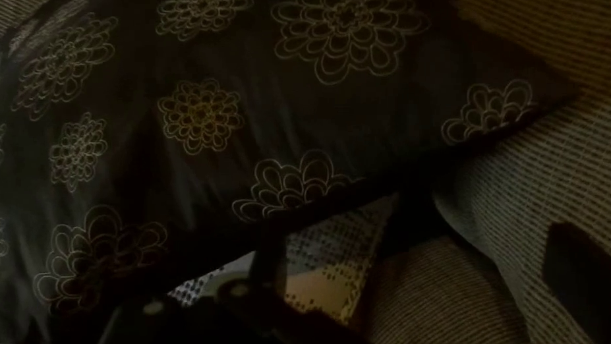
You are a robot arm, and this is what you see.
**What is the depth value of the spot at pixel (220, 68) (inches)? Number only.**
12.5

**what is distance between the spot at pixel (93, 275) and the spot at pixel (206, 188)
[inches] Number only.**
3.6

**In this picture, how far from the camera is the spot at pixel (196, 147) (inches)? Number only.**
12.0

